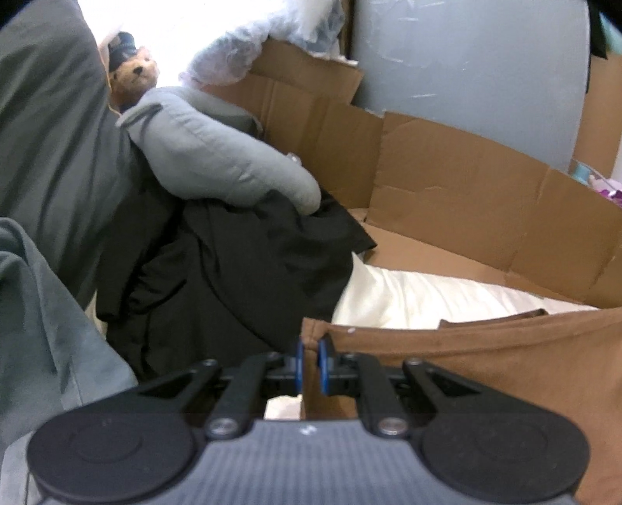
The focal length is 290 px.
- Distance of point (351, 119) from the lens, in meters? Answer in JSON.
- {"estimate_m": 0.386}
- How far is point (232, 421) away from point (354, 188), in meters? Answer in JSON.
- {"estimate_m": 0.454}
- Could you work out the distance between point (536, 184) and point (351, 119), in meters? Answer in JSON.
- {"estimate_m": 0.312}
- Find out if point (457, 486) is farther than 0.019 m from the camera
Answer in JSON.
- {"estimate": true}
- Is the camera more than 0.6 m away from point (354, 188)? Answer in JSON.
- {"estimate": false}
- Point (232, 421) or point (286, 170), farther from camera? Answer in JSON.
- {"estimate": "point (286, 170)"}
